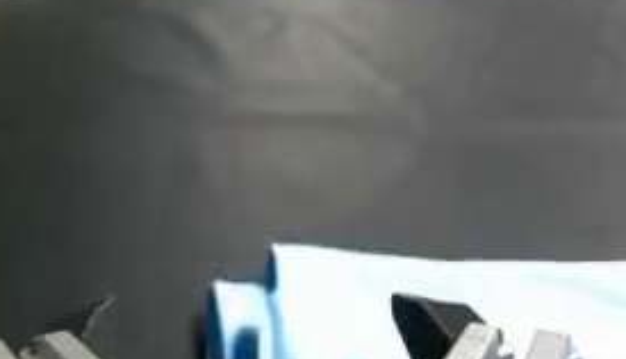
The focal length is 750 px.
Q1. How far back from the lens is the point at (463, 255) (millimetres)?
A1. Approx. 324 millimetres

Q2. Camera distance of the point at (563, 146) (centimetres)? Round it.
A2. Approx. 40 centimetres

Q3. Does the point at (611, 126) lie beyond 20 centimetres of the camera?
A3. Yes

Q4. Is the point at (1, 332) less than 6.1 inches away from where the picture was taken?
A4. No

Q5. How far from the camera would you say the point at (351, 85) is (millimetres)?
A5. Approx. 427 millimetres

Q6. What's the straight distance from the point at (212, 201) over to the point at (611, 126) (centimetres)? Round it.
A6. Approx. 23 centimetres

